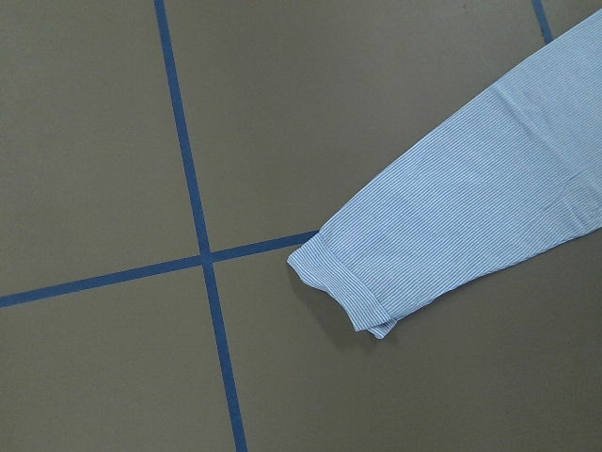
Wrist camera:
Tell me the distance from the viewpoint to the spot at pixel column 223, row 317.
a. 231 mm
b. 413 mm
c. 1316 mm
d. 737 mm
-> b
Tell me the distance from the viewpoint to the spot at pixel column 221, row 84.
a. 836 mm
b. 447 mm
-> b
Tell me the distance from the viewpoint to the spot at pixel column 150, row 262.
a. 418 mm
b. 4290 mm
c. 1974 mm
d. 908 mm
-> a
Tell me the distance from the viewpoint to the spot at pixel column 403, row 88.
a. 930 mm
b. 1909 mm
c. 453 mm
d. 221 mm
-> c
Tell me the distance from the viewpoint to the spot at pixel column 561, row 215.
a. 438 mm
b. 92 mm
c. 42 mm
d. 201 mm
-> a
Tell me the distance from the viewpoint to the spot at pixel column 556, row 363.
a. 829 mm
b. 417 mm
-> b
